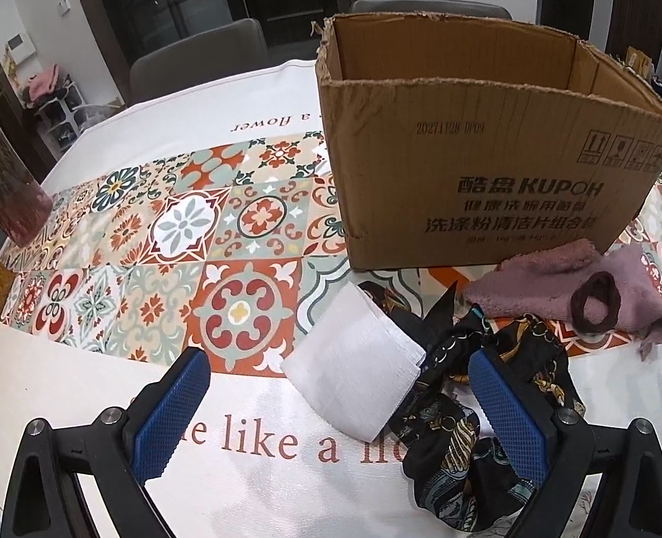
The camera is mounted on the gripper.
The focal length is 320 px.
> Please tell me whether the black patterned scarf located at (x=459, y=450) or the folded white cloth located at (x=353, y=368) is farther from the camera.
It's the folded white cloth.
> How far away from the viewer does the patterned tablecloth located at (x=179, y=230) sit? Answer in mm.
Maybe 307 millimetres.
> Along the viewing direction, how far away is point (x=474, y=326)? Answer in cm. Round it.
I'd estimate 16 centimetres.
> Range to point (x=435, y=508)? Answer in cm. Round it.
About 12 centimetres from the camera.
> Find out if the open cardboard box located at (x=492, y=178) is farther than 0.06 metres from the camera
Yes
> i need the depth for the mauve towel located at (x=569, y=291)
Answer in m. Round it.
Close to 0.19 metres.
